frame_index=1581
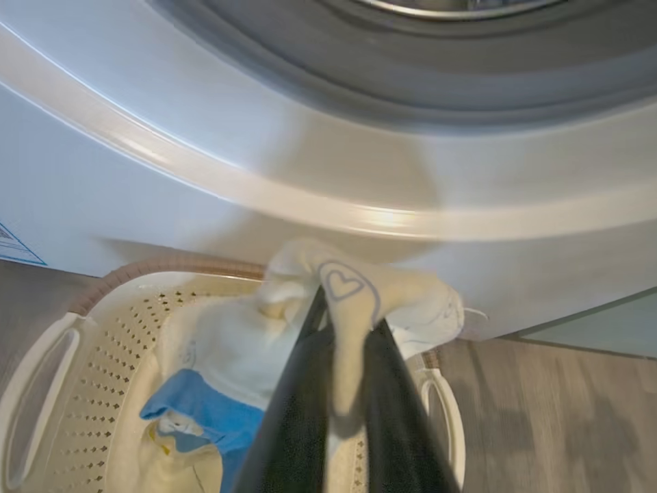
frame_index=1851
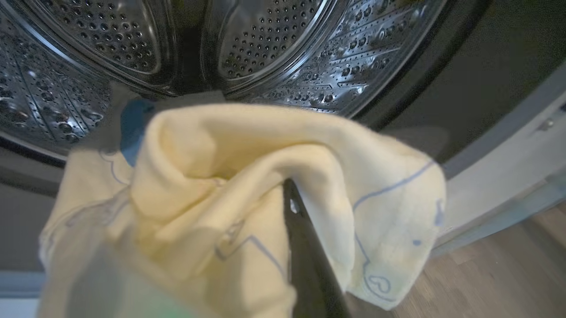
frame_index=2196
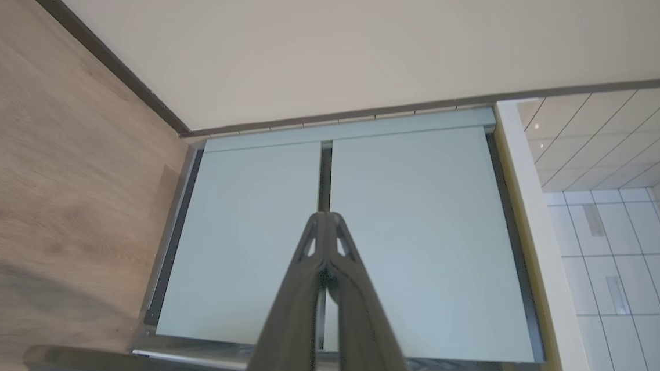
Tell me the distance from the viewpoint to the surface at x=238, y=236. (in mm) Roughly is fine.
Approximately 649mm

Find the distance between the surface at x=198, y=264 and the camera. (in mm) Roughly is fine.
Approximately 650mm

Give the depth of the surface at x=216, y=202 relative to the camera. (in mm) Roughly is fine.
Approximately 700mm

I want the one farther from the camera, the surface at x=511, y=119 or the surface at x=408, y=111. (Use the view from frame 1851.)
The surface at x=408, y=111

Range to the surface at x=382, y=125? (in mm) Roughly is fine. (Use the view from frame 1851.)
Approximately 168mm

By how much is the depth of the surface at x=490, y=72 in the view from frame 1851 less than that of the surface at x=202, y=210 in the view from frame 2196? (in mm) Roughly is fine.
599mm

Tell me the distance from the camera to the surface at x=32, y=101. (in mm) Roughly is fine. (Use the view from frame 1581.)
Approximately 162mm

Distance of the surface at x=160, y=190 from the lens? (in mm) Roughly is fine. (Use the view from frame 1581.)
Approximately 217mm

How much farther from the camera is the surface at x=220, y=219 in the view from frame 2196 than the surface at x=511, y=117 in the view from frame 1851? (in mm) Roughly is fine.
578mm

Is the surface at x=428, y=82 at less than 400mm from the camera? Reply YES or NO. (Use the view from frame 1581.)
YES

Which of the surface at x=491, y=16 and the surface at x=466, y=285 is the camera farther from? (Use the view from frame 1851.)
The surface at x=466, y=285

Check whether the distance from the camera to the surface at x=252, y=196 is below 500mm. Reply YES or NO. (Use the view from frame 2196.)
NO

